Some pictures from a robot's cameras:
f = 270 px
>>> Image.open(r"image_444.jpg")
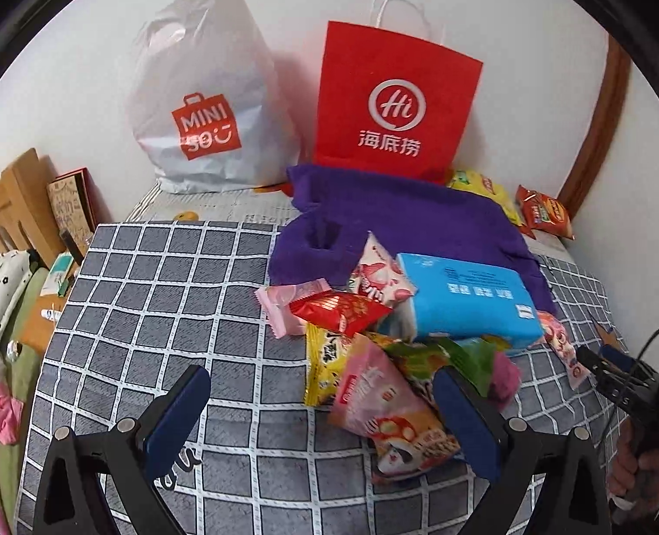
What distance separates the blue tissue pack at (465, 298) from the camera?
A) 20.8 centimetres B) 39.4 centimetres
A
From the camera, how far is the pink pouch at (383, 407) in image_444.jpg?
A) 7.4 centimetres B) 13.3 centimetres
B
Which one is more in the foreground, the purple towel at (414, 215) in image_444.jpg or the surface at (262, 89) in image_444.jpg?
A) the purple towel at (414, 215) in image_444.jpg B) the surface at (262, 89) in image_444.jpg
B
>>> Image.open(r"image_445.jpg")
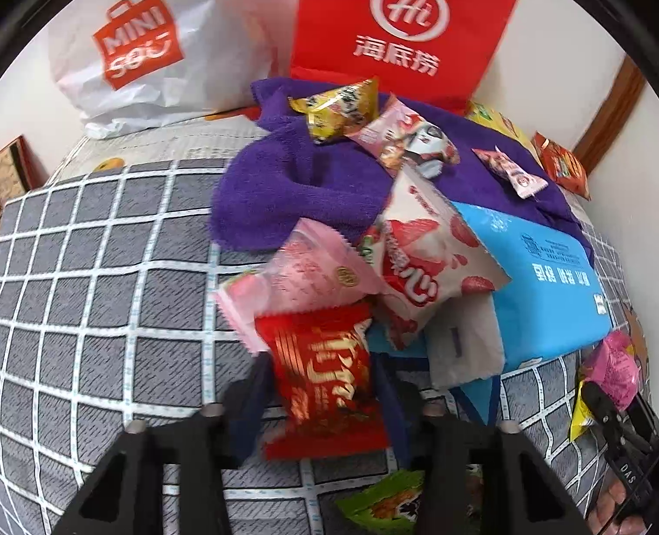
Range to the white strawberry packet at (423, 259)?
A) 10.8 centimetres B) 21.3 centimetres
A
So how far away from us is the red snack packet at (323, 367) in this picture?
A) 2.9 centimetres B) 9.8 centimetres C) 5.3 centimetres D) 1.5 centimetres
B
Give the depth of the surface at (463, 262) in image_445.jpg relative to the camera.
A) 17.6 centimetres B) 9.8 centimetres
B
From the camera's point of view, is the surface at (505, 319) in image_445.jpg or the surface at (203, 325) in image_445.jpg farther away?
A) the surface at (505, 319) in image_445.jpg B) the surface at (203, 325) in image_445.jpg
B
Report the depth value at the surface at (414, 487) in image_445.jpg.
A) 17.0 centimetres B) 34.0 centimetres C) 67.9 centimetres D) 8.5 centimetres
D
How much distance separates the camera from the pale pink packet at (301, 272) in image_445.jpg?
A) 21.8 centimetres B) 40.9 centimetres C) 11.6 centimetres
C
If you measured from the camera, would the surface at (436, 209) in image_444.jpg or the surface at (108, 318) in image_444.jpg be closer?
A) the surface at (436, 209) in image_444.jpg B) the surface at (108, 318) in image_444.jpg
B
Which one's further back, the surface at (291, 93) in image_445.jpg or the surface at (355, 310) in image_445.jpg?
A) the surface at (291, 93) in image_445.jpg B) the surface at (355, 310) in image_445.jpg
A
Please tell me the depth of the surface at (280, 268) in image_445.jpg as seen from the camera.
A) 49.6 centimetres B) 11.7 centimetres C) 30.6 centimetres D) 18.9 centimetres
B
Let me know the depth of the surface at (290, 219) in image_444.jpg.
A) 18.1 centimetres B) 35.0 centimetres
B
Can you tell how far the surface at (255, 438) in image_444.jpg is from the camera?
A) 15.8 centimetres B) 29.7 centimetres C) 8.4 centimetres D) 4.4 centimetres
A
